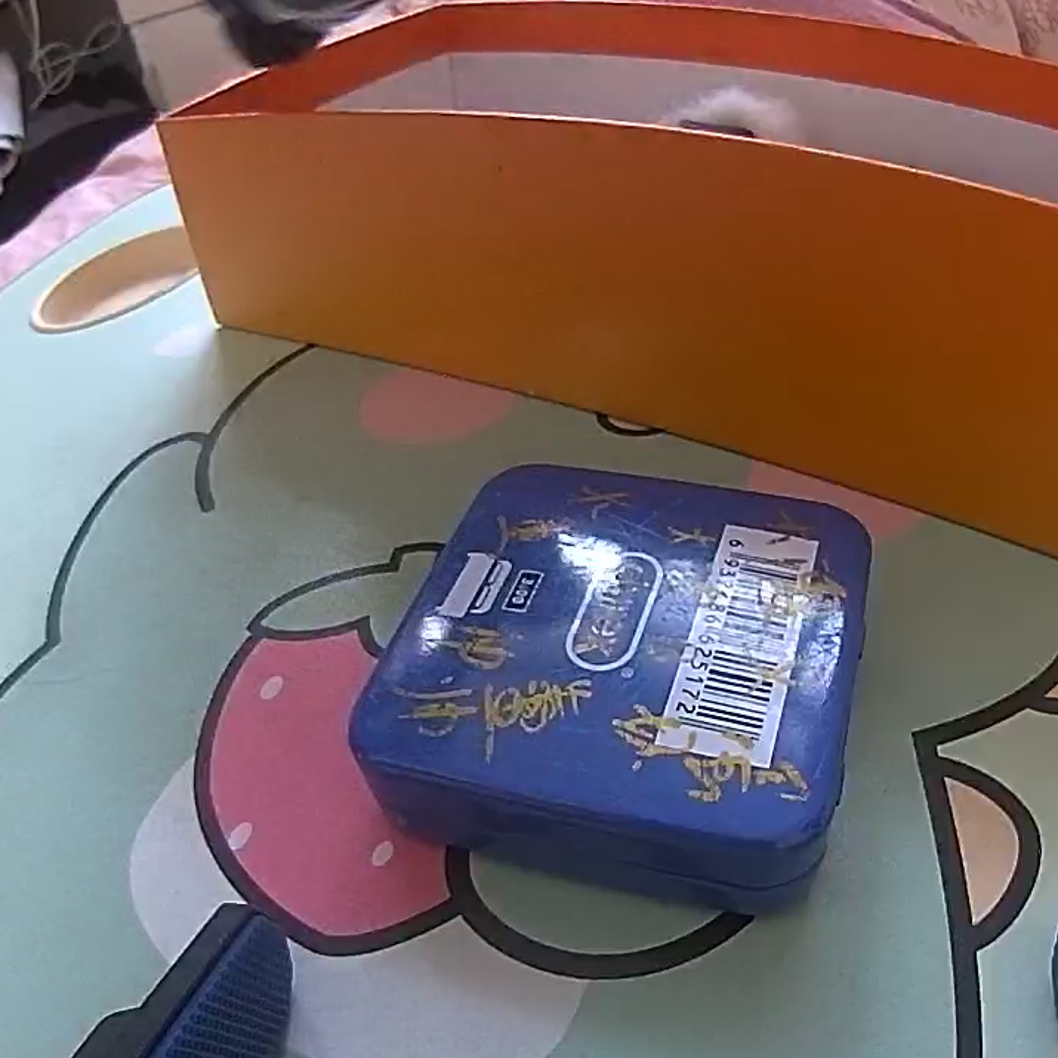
Prompt: If the photo were mistakenly rotated 180 degrees and then flipped left-to-right, which side of centre would the barcode be on, left or right?
Response: right

Prompt: After a horizontal flip (left swapped with right), which half of the image would the barcode be in, right or left?
Response: left

